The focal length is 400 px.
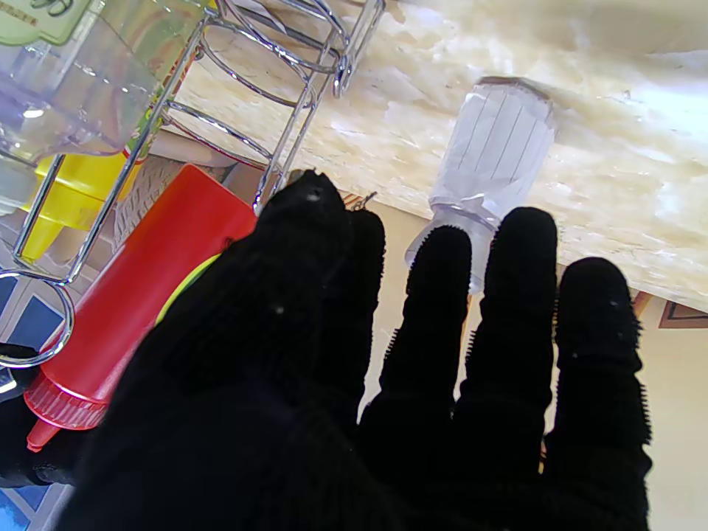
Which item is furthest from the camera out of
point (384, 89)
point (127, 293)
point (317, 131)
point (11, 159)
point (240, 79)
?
point (317, 131)

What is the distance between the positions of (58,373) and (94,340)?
21 mm

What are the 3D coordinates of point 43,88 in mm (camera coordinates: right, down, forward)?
(-84, -48, 113)

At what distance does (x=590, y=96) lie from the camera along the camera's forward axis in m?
0.157

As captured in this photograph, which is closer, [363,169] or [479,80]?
[479,80]

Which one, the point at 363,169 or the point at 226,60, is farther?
the point at 363,169

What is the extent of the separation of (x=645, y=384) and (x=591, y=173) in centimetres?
26.7

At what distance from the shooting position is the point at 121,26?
124mm

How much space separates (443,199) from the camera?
0.172 m

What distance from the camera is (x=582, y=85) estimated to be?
0.504 ft

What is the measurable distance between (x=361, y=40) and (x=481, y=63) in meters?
0.056

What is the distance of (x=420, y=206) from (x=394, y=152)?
0.114 m

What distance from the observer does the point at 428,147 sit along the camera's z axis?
0.271 meters

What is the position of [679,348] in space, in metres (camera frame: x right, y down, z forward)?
(0.305, 0.078, 0.359)

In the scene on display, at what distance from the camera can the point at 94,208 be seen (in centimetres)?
20.7

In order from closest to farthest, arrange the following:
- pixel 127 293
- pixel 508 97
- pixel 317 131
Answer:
1. pixel 508 97
2. pixel 127 293
3. pixel 317 131

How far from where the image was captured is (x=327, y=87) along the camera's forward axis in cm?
25.6

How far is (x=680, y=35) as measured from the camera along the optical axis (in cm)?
11.6

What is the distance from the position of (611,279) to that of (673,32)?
0.078 metres

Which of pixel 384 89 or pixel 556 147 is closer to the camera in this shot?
pixel 556 147

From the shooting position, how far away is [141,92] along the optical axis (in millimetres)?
145

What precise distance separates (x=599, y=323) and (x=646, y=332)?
35.1cm

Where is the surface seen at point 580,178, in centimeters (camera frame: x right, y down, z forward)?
(12.7, -4.9, 22.1)
